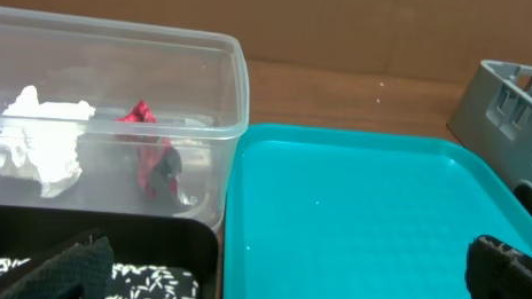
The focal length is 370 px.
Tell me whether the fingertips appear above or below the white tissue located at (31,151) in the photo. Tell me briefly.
The fingertips appear below the white tissue located at (31,151) in the photo.
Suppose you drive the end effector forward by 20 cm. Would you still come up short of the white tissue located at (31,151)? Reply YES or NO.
NO
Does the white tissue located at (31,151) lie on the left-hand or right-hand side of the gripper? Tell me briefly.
The white tissue located at (31,151)? left.
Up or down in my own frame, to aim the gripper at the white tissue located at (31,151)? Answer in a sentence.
Shift down.
